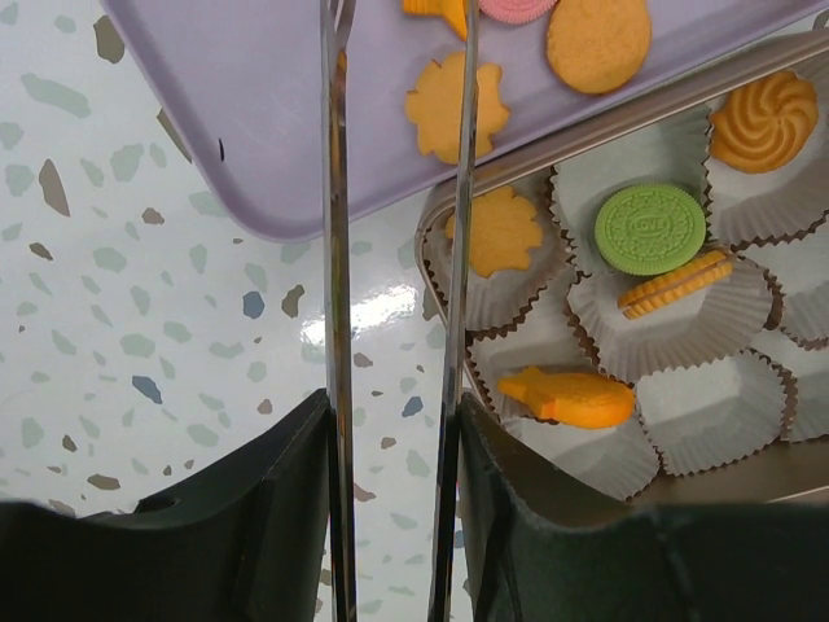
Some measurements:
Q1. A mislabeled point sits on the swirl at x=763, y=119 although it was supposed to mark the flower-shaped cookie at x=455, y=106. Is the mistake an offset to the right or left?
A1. Right.

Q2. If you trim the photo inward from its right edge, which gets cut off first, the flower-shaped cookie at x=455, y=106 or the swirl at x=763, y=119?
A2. The swirl.

